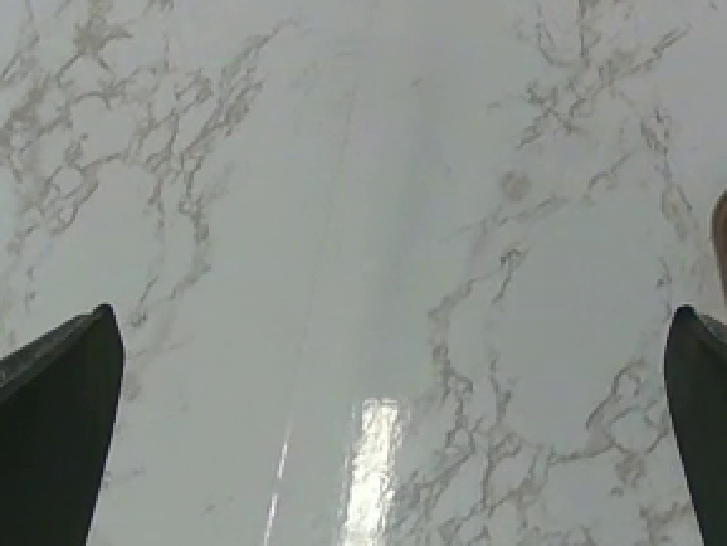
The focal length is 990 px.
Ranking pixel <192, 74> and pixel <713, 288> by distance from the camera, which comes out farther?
pixel <192, 74>
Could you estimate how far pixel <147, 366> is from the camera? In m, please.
0.449
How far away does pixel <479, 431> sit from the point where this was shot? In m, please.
0.394
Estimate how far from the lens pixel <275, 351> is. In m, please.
0.429
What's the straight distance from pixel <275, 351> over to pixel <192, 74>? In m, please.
0.144
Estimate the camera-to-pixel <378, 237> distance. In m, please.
0.424
